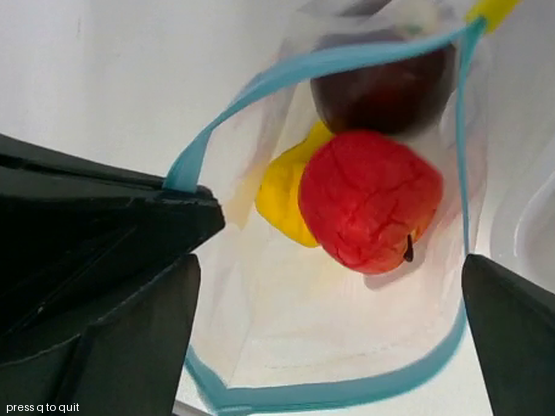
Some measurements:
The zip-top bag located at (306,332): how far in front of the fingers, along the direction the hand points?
7.7cm
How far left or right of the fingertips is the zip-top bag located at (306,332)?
left 2.0cm
